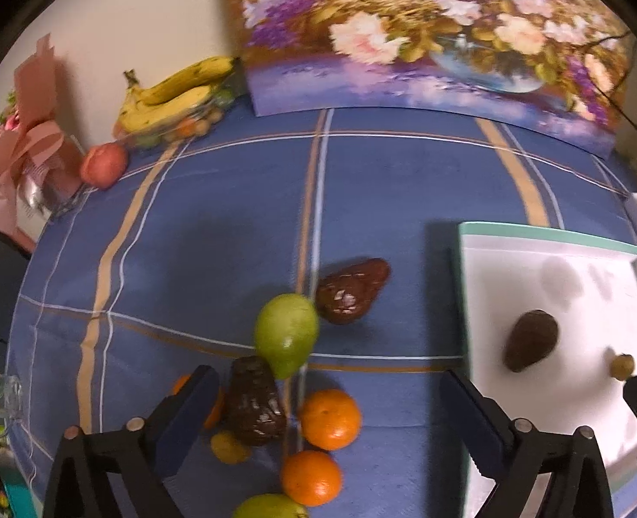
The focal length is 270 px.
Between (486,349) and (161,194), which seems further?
(161,194)

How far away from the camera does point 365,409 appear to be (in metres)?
0.144

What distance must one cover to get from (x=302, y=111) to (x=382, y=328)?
0.291m

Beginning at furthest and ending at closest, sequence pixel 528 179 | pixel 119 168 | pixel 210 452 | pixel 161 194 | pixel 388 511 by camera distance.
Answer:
pixel 119 168
pixel 161 194
pixel 528 179
pixel 210 452
pixel 388 511

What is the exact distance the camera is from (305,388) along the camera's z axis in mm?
156

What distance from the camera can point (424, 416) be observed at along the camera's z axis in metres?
0.135

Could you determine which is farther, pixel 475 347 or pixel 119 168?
pixel 119 168

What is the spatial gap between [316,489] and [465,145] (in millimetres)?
329

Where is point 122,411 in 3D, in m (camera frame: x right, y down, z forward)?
(-0.175, 0.126, 0.156)

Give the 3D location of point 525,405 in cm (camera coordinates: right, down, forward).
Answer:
(14.3, 9.6, 12.0)

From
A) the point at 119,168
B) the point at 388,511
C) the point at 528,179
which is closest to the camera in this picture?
the point at 388,511

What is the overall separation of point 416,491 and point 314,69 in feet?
1.365

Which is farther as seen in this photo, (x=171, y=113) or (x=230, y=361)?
(x=171, y=113)

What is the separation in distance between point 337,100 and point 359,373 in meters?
0.311

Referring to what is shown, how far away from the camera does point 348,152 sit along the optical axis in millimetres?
252

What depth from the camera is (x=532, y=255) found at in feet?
0.561

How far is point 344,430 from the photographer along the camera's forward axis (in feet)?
0.395

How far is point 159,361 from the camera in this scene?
0.175 metres

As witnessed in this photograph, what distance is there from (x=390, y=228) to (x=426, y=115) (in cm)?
19.2

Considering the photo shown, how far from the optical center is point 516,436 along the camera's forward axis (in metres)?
0.049

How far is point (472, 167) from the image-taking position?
223 millimetres

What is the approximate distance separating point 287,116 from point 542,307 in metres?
0.347

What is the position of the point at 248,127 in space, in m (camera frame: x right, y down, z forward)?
(-0.093, -0.176, 0.312)
